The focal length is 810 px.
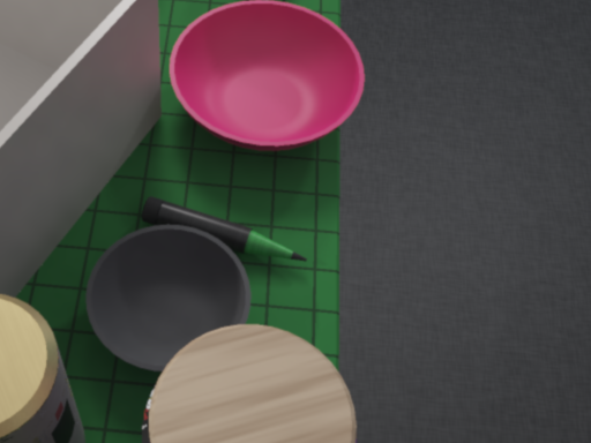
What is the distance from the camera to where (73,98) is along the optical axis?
1.381ft

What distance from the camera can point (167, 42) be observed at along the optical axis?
1.924 ft

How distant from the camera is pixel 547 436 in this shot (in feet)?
3.98

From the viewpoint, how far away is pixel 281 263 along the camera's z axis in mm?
498

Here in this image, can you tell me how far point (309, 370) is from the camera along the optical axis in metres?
0.32

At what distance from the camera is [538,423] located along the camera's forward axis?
1.22 meters

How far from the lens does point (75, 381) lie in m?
0.44

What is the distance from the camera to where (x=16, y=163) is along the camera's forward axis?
396 mm
